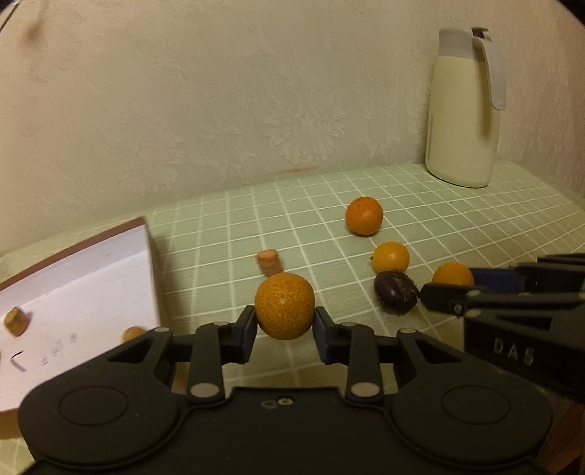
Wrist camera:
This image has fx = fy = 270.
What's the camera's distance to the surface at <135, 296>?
24.3 centimetres
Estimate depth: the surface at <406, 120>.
43.1 centimetres
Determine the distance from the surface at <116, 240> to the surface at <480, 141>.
53.2 centimetres
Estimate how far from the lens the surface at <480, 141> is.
32.2 centimetres
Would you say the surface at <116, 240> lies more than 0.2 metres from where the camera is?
Yes
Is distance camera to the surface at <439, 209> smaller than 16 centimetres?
No
